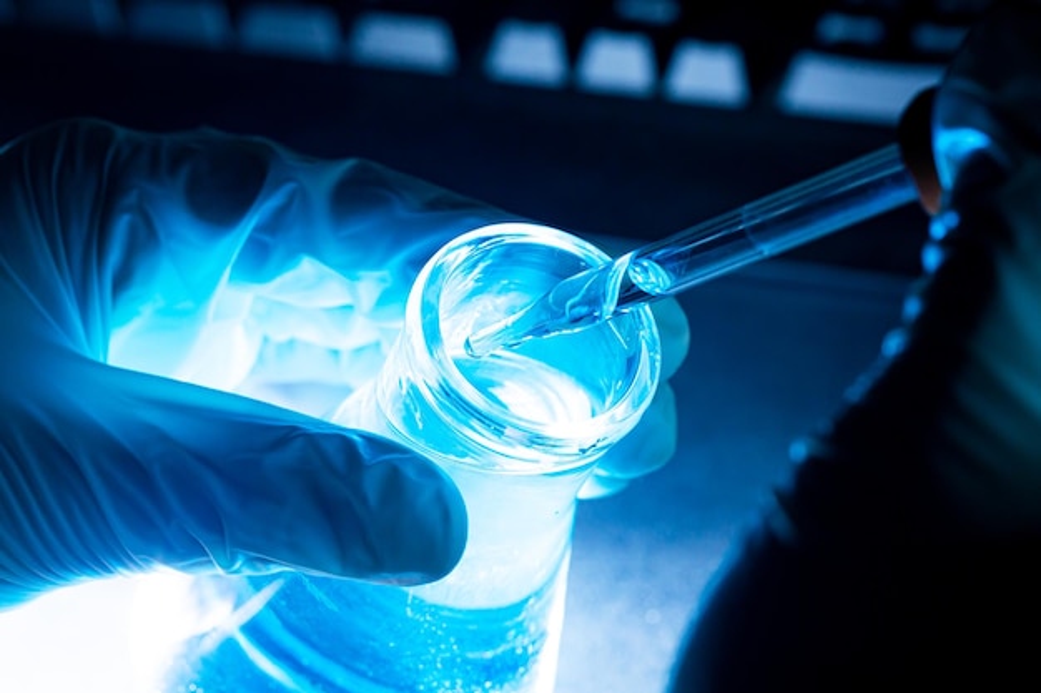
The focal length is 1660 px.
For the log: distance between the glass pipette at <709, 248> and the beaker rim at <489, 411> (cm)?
4.8 centimeters.
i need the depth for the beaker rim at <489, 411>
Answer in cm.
24.5 centimeters.
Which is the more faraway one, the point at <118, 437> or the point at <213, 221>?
The point at <213, 221>.
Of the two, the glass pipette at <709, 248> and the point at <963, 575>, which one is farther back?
The glass pipette at <709, 248>.
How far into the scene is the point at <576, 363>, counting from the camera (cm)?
28.1 centimeters.
